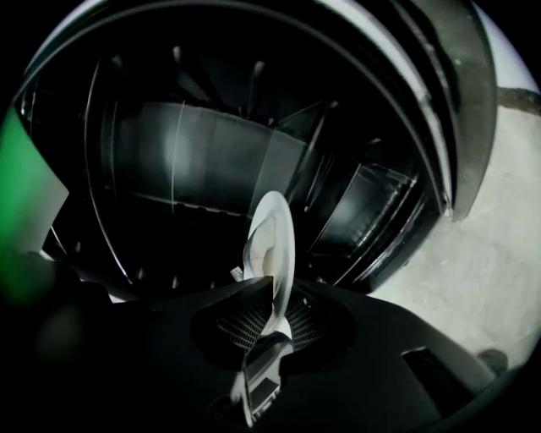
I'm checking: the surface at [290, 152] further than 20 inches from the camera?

no

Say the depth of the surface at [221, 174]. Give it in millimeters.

320 millimeters

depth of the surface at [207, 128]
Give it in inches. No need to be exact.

10 inches

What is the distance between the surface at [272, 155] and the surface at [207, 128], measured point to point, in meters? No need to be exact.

0.18 meters

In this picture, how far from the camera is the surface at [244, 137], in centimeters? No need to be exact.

29 centimeters

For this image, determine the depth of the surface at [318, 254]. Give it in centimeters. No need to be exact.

35 centimeters

